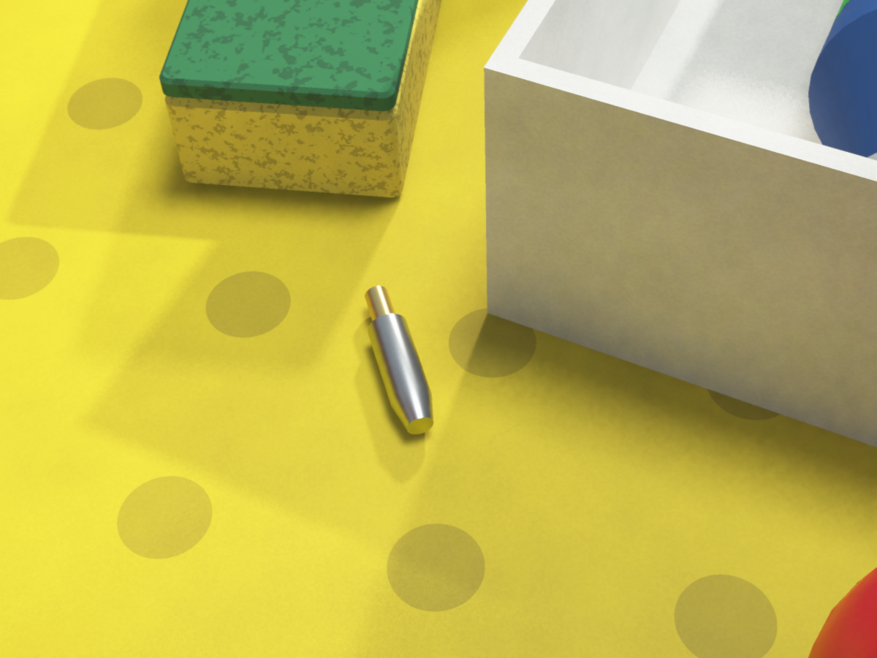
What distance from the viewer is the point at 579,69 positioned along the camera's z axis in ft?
1.022

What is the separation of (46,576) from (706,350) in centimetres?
14.6

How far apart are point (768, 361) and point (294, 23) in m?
0.138

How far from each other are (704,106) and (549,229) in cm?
8.9

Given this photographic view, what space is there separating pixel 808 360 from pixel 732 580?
4.8 centimetres

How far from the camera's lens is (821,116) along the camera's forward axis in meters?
0.316

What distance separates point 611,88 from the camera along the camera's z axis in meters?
0.261

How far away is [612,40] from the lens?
33.0 cm

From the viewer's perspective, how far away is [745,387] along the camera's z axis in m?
0.303

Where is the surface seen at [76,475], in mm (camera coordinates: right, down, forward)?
(-78, 32, 302)

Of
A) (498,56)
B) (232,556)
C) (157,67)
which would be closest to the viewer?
(498,56)

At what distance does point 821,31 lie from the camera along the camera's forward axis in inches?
14.81

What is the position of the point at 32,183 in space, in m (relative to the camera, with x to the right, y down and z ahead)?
(-0.104, -0.037, 0.356)

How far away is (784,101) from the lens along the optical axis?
360mm

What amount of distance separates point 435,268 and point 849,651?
14.8 cm

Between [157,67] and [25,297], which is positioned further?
[157,67]

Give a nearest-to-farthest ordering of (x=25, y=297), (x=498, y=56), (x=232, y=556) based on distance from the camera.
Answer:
(x=498, y=56) → (x=232, y=556) → (x=25, y=297)

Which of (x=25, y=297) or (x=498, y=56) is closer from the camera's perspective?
(x=498, y=56)

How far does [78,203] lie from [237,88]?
2.26 inches

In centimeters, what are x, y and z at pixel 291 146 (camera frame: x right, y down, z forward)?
(-3.5, -4.4, 33.6)

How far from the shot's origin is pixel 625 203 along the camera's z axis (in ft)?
0.907

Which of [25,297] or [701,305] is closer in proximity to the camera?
[701,305]

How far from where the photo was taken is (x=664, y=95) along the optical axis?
0.363 m
